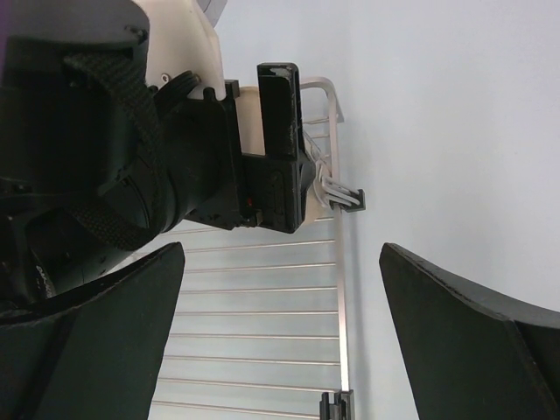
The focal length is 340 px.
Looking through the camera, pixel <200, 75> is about 18.2 cm away.
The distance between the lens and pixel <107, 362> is 8.9 cm.
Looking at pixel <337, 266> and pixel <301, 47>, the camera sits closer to pixel <337, 266>.
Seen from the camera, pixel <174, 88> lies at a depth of 18.4 cm.
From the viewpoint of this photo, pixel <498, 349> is 6.6 cm away.
